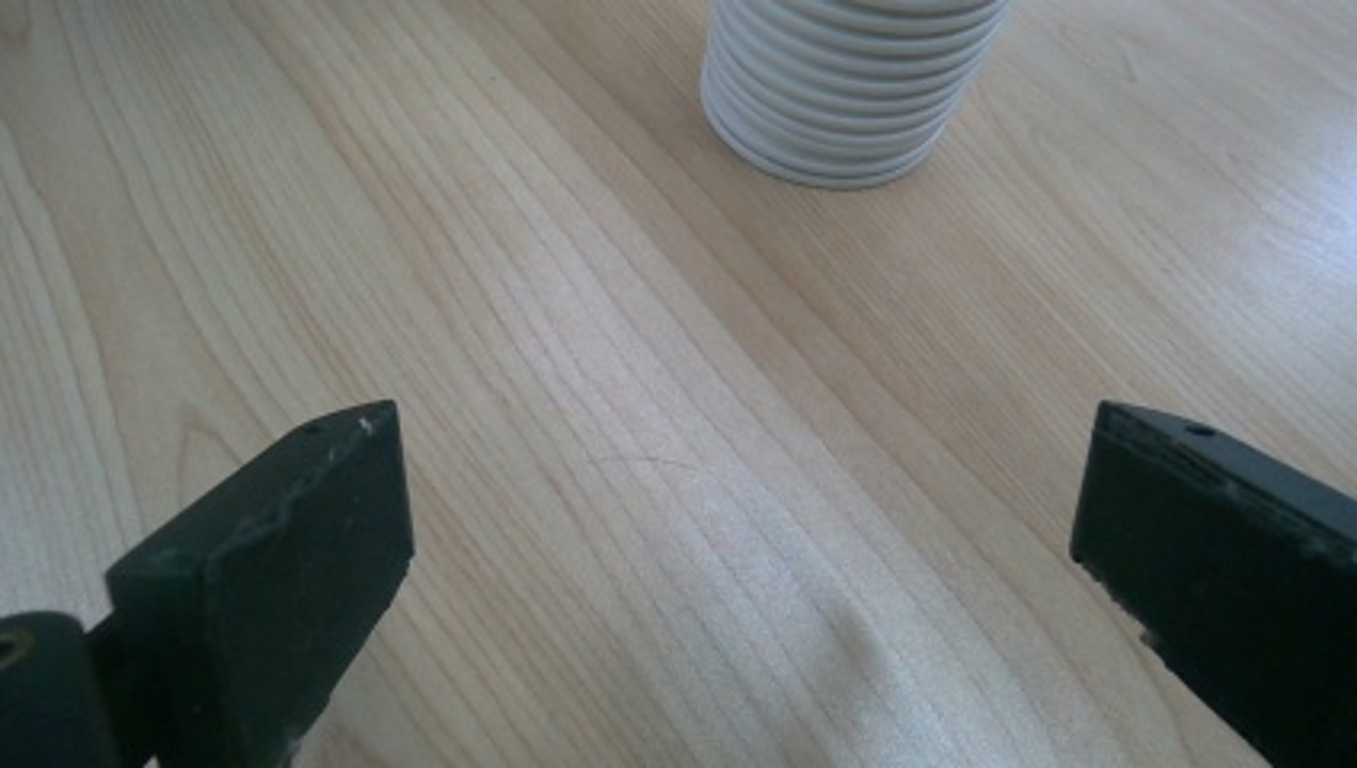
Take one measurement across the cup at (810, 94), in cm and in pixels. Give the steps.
Real size ≈ 6.8 cm
Endpoints: (702, 94), (961, 94)
Apparent size = 961 − 702 = 259 px
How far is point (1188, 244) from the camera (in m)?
0.193
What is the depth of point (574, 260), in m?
0.173
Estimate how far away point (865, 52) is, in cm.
15.5
